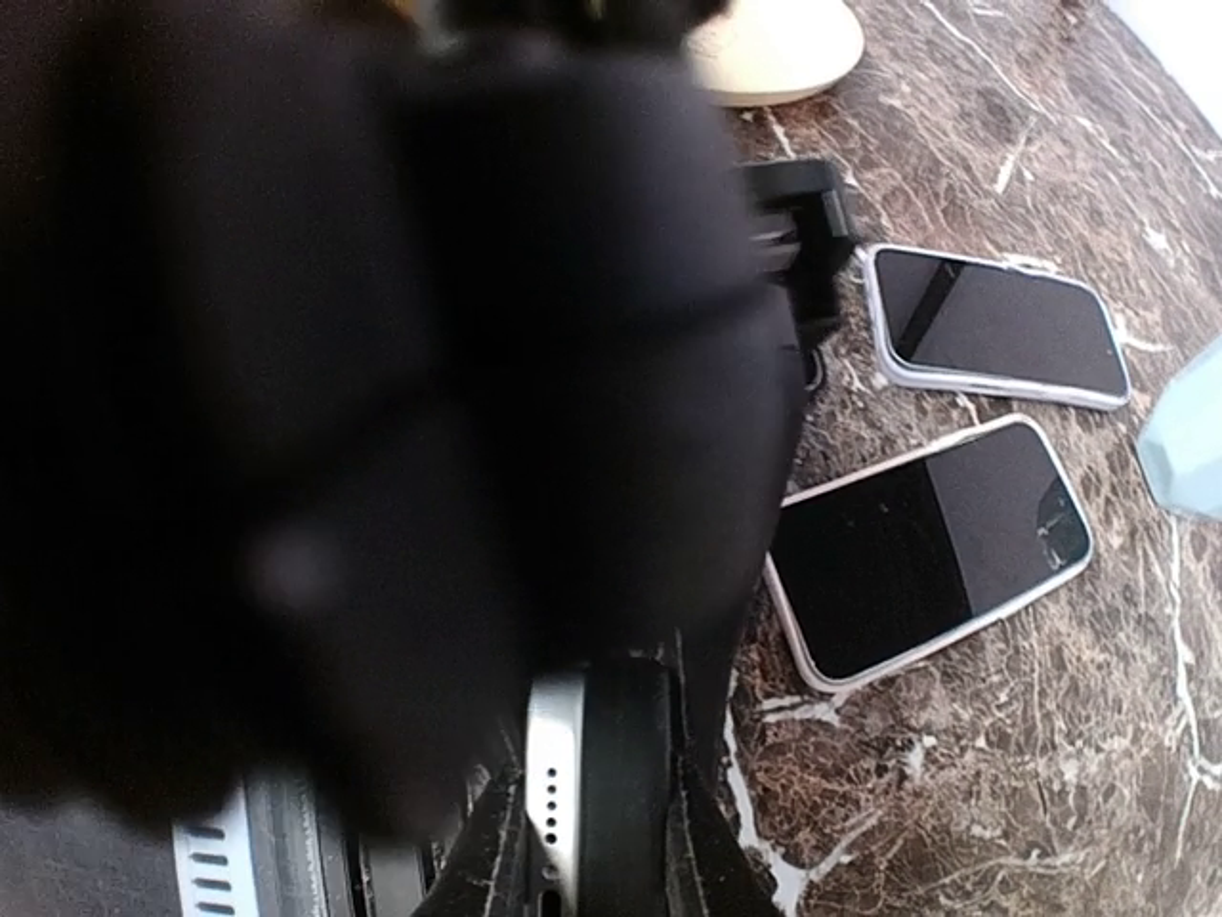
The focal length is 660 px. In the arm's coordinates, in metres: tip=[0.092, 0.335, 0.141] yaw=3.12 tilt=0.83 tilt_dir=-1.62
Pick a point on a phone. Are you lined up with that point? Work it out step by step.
Phone: pixel (898, 558)
Where the gripper would land if lowered straight down: (596, 792)
Error right in the image ≈ 0.118 m
Error up in the image ≈ 0.063 m
Image right, in the arm's axes = (cos(yaw), sin(yaw)) = (cos(3.12), sin(3.12)) = (-1.000, 0.022)
Image up, in the arm's axes = (-sin(yaw), cos(yaw)) = (-0.022, -1.000)
Move = error right · image right + error up · image up = 0.118 · (-1.000, 0.022) + 0.063 · (-0.022, -1.000) = (-0.119, -0.060) m
New position = tip + move = (0.092, 0.335) + (-0.119, -0.060) = (-0.027, 0.275) m
Distance to move = √((-0.119)² + (-0.060)²) = 0.133 m
Lined up (within 0.02 m)? 0.133 ≥ 0.02, so no
